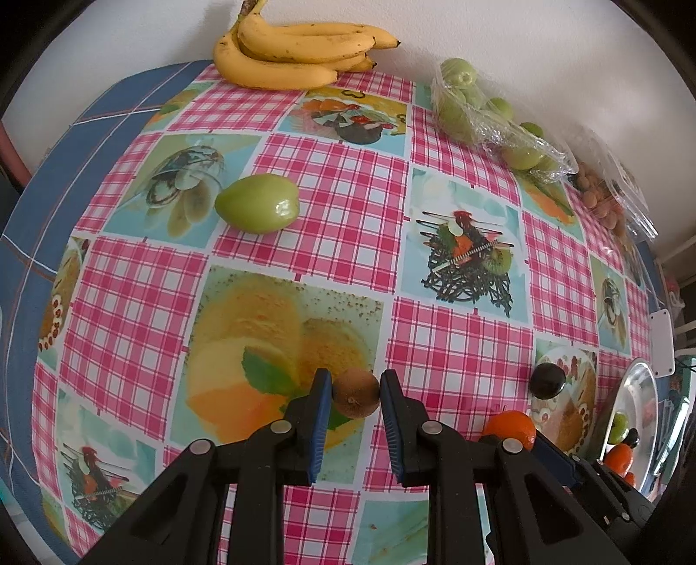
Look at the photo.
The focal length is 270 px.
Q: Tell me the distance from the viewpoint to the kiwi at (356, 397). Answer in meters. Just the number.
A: 0.115
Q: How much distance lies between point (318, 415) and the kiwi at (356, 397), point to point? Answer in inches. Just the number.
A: 1.5
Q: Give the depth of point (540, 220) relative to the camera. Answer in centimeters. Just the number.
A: 21.9
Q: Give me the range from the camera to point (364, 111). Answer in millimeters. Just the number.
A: 221
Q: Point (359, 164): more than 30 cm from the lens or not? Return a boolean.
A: False
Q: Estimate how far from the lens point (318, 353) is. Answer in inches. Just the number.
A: 5.9
